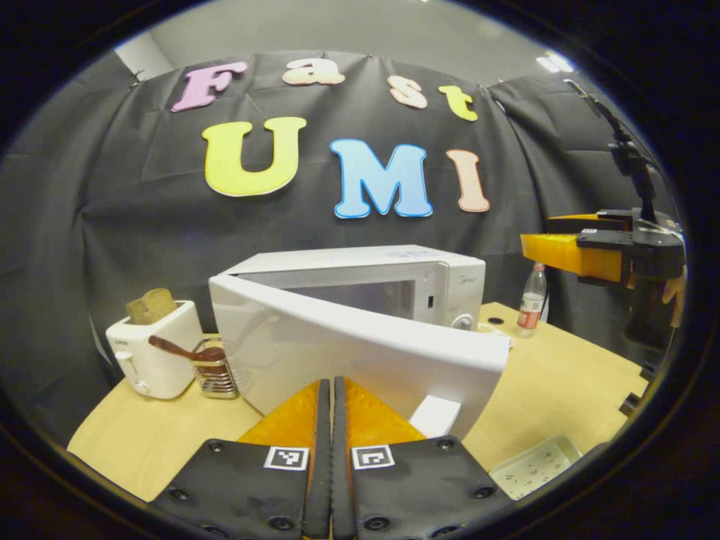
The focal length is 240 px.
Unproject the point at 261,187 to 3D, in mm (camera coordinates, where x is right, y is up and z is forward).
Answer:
(-288, 286, 636)

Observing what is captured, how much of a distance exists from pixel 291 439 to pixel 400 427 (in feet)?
0.157

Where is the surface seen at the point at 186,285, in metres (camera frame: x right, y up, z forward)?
(-0.515, -0.050, 0.579)

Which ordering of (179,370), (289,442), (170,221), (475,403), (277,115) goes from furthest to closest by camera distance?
(277,115) > (170,221) > (179,370) > (475,403) > (289,442)

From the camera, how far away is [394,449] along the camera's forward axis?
0.063 metres

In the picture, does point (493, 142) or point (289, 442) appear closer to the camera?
point (289, 442)

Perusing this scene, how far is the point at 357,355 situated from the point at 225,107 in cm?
94.9

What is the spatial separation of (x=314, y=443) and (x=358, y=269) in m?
0.292

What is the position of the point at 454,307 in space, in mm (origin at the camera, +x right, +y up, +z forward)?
(160, -70, 378)

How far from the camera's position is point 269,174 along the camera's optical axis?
63.9 centimetres

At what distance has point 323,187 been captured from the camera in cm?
70.1

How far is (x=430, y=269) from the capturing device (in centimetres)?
38.1

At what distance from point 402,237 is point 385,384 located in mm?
708

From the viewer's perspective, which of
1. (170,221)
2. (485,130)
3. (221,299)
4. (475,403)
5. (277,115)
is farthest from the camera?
(485,130)

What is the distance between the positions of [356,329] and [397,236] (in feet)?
2.247

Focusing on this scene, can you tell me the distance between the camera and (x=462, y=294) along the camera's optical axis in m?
0.375

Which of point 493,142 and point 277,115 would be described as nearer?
point 277,115

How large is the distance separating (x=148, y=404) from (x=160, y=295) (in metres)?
0.269

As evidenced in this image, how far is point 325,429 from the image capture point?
3.23 inches

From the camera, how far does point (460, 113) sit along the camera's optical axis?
0.845 m

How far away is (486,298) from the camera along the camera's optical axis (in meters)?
0.906

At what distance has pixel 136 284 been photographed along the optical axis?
20.05 inches

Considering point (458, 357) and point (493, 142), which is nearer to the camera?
point (458, 357)
